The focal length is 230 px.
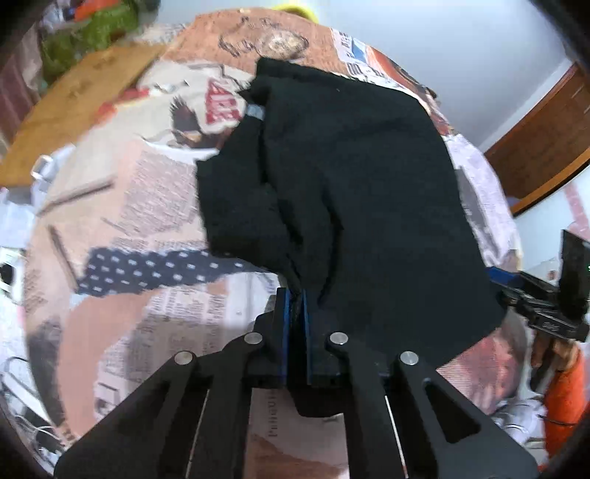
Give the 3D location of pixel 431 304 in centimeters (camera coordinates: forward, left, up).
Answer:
(16.1, -11.3, -5.5)

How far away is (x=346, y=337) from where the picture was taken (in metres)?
0.08

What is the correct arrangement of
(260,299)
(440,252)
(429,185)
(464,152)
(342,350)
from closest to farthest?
(342,350) → (260,299) → (440,252) → (429,185) → (464,152)

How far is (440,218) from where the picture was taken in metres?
0.21

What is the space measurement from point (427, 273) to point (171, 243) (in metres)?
0.21

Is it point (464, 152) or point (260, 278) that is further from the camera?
point (464, 152)

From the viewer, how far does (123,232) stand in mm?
147

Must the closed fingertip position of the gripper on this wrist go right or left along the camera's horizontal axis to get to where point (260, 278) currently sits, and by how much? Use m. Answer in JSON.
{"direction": "left", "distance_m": 0.023}

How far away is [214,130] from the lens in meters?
0.21

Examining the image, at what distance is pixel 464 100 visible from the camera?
4.028ft

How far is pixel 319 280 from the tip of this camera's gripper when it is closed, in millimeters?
24

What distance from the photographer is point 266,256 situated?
0.15 metres

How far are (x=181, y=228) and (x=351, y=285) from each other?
0.14 m

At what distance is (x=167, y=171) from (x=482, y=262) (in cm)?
35.9

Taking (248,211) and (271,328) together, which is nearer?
(271,328)

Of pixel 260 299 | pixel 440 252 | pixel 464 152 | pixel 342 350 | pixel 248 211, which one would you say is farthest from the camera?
pixel 464 152

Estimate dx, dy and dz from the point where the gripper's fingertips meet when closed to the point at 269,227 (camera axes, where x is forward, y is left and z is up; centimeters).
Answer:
(2.0, 1.8, 4.3)

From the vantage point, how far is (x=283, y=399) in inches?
4.15

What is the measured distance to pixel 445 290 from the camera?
0.17 m

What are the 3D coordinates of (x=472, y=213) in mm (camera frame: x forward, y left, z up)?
(281, -282, 40)

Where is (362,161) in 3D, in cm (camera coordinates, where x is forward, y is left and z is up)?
(20.6, -6.4, 7.6)

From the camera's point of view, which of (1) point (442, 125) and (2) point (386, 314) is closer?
(2) point (386, 314)

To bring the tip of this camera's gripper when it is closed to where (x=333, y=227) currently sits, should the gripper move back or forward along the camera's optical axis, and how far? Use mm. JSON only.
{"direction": "forward", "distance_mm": 35}

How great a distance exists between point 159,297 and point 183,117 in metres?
0.20

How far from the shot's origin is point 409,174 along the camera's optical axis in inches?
8.70

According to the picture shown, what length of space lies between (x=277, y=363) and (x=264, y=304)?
0.220 feet

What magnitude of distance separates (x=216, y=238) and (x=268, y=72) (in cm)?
25.6
